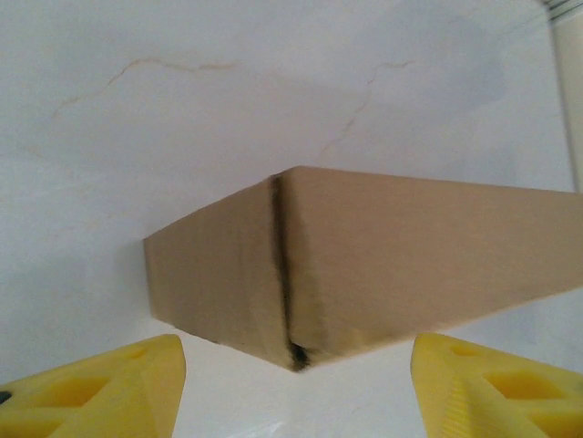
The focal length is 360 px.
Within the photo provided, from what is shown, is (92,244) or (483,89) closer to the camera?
(92,244)

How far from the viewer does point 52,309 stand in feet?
0.633

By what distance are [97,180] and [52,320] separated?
3.24 inches

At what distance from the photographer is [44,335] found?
19.0 cm

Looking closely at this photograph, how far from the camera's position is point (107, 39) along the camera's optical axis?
227 mm

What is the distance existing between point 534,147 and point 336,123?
1.308ft

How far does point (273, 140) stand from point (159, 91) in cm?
9.0

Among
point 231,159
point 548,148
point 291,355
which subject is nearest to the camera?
point 291,355

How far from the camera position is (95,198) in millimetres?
212

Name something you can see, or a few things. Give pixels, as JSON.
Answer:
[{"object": "box", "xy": [411, 255]}]

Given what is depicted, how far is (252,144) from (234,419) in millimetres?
195

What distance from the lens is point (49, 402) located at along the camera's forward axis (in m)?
0.065

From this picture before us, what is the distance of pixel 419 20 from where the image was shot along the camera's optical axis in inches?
16.57

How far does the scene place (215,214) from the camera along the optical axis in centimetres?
12.6

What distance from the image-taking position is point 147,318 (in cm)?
21.9

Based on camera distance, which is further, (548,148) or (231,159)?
(548,148)

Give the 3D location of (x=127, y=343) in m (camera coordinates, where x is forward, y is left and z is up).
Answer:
(0.211, 0.098, -0.074)

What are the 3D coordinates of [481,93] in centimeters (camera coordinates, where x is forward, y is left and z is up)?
(47.8, -25.5, 16.8)
